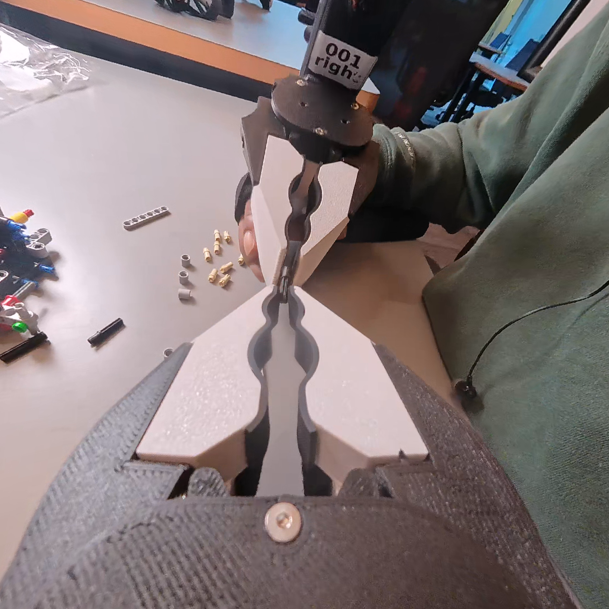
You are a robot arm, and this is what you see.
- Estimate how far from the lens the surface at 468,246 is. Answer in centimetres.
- About 49.8 centimetres
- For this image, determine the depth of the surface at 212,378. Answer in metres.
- About 0.081 metres
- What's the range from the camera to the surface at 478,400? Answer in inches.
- About 8.8 inches
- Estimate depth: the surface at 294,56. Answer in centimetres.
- About 61.5 centimetres
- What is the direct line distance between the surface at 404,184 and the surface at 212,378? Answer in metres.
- About 0.344 metres
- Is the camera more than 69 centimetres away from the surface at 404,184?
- Nope
